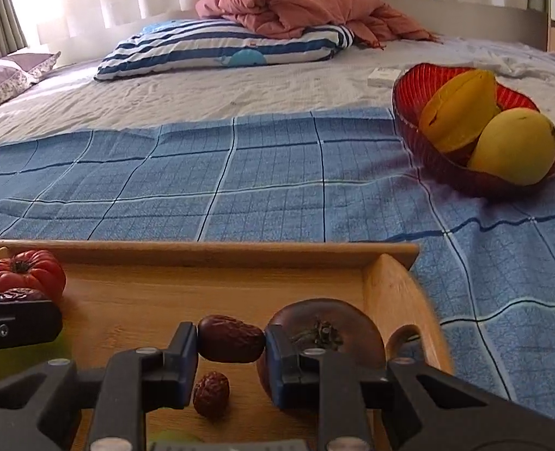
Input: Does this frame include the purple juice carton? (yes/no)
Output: No
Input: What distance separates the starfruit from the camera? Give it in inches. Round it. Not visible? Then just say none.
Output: 16 in
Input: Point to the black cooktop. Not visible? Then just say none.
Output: none
